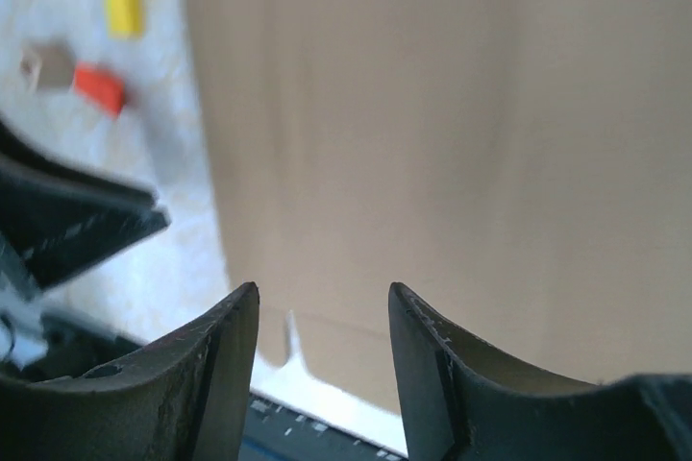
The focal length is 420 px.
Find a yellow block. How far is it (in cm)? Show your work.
Pixel: (126, 26)
Edge pixels: (107, 18), (142, 18)
Size in pixels = 142 - 107 = 35 px
Real size ≈ 2.7 cm
Depth = focal length * real size / size in pixels = 420 * 2.7 / 35 = 32.4 cm
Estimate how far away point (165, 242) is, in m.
0.383
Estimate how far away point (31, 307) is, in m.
0.558
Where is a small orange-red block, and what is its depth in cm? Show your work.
Pixel: (98, 84)
Edge pixels: (90, 100), (110, 72)
Size in pixels = sqrt((110 - 90)^2 + (100 - 72)^2) = 34 px
Real size ≈ 2.8 cm
Depth = focal length * real size / size in pixels = 420 * 2.8 / 34 = 34.6 cm
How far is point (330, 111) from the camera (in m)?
0.262
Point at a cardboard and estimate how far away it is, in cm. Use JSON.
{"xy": [474, 149], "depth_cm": 22.8}
